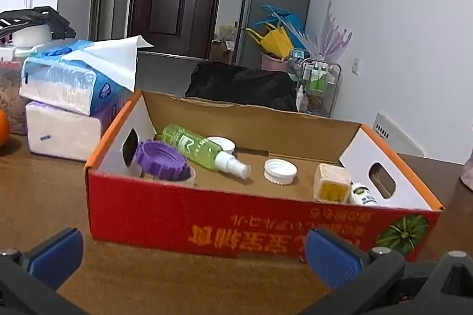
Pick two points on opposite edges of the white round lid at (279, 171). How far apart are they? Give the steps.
Actual span ≈ 4.2 cm
Endpoints: (264, 168), (295, 176)
Span in the image = sqrt((295 - 264)^2 + (176 - 168)^2) = 32 px
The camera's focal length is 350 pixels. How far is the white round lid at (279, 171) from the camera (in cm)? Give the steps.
Distance = focal length * actual span / span in the image = 350 * 4.2 / 32 = 45.9 cm
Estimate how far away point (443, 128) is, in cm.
97.4
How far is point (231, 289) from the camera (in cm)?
26.8
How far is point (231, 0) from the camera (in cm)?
442.8
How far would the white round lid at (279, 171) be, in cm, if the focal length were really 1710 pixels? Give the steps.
Distance = focal length * actual span / span in the image = 1710 * 4.2 / 32 = 224.4 cm
